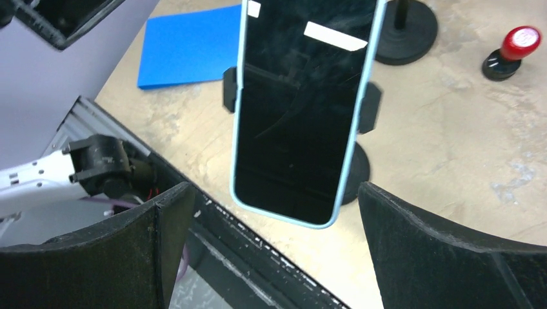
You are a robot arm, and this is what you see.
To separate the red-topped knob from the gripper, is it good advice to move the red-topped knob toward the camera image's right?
Yes.

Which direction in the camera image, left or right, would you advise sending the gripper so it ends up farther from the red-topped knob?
Left.

